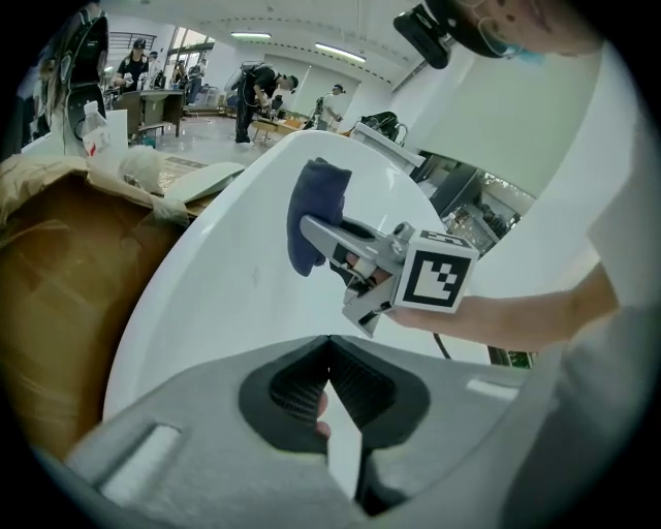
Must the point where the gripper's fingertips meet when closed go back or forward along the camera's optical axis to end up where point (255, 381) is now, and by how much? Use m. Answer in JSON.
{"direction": "back", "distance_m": 0.058}

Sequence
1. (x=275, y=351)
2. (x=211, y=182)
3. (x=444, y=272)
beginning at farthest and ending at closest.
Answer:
(x=211, y=182) > (x=444, y=272) > (x=275, y=351)

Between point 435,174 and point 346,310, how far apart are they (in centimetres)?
178.4

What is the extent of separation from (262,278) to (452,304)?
0.448 meters

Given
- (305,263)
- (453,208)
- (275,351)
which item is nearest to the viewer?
(275,351)

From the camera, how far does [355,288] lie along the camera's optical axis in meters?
0.184

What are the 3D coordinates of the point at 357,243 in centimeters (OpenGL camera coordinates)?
(3.1, 2.0, -16.9)

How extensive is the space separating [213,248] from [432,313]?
0.925 ft

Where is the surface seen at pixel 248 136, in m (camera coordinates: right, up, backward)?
(-1.364, 2.093, -2.023)

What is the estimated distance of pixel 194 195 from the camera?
0.246m

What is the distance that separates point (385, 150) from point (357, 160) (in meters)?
0.357

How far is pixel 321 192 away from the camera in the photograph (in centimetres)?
17.3

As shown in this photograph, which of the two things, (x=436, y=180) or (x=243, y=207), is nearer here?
(x=243, y=207)

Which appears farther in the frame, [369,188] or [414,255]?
[369,188]

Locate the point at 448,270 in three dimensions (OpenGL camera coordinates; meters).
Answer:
(0.104, -0.008, -0.117)

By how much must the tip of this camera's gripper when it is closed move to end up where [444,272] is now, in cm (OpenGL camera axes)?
(9.3, 4.4, -0.9)

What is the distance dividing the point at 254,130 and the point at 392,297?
11.640 ft

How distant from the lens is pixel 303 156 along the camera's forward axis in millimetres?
544

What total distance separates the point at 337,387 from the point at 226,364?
77 millimetres

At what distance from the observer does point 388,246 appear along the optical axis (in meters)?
0.161

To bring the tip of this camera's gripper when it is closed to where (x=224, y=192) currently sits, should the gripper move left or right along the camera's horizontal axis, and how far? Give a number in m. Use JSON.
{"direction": "left", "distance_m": 0.169}

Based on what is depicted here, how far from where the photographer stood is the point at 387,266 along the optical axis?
0.479 ft

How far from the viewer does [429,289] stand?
5.07 inches

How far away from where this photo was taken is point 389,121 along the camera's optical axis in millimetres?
1078

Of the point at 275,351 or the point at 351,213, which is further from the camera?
the point at 351,213

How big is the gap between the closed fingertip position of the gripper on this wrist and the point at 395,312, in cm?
10.4

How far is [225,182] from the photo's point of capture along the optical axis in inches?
12.60
